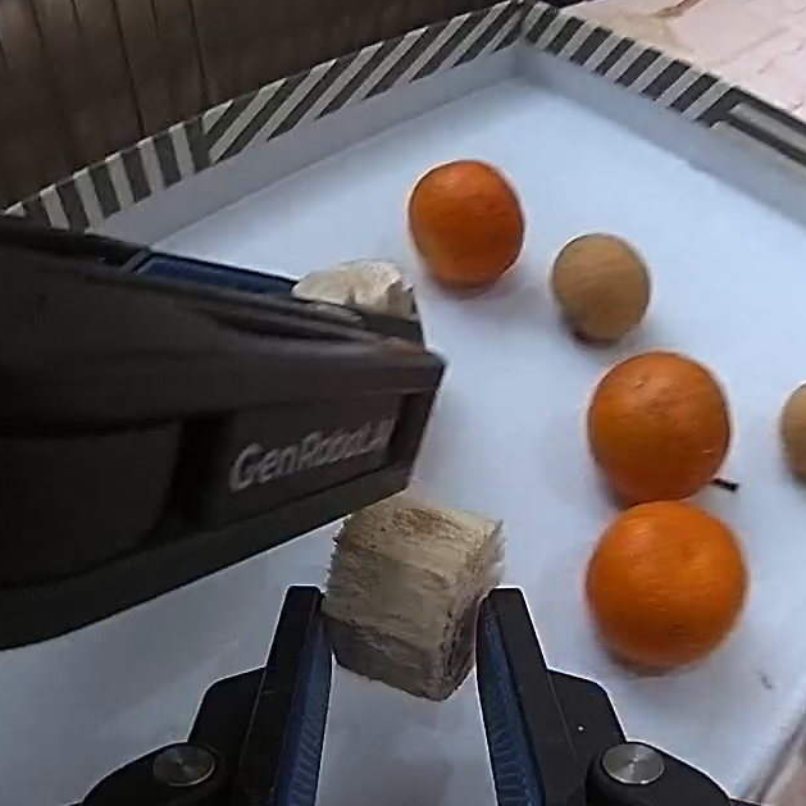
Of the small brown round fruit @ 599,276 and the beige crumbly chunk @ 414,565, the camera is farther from the small brown round fruit.
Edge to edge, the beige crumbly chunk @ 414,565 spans 0.02 m.
